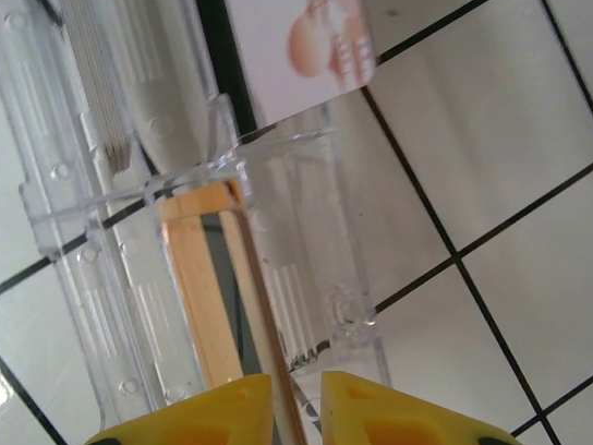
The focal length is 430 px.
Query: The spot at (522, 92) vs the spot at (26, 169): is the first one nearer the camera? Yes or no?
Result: No.
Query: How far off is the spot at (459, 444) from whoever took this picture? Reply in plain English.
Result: Estimated at 60 millimetres.
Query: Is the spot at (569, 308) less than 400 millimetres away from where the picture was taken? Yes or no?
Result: Yes.
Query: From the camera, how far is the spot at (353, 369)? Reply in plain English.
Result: The depth is 204 millimetres.
